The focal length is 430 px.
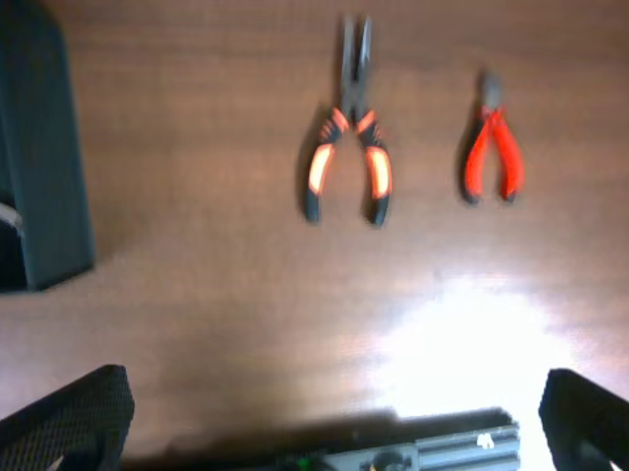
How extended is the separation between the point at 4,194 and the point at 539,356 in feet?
1.561

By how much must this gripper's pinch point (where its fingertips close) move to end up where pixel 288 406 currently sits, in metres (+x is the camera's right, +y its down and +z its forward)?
(-0.026, 0.115, 0.278)

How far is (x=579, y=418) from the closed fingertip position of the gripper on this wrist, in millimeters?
49

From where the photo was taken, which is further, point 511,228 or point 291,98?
point 511,228

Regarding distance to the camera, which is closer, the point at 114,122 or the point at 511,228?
the point at 114,122

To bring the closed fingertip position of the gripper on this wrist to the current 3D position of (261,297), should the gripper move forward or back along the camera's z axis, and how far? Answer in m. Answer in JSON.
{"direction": "forward", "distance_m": 0.266}

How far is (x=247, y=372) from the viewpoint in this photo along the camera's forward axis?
0.366 m

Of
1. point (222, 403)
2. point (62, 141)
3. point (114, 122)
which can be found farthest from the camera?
point (222, 403)

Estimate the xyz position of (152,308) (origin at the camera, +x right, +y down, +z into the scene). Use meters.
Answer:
(-0.131, 0.059, 0.353)

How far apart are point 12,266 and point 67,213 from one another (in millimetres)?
77

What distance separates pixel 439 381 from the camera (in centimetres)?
38.4

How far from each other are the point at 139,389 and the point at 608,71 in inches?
19.50

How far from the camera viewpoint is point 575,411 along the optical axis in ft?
0.261

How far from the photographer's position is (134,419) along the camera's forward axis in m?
0.362

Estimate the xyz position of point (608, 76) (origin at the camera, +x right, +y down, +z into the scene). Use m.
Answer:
(0.267, -0.144, 0.368)

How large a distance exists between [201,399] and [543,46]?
1.396 ft

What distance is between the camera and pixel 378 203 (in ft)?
1.142

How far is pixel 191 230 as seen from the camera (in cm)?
34.9

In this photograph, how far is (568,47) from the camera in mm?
362

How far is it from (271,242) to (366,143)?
112 millimetres

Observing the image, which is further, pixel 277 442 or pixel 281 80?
pixel 277 442

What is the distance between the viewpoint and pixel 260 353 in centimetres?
36.6

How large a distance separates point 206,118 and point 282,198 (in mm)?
87

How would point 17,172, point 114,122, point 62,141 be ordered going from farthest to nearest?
point 114,122
point 62,141
point 17,172

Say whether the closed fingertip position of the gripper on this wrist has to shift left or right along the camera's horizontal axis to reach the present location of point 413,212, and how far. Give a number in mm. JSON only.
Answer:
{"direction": "right", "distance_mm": 81}

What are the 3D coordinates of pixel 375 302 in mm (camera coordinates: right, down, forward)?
(54, 59, 370)

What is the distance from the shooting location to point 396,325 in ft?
1.228
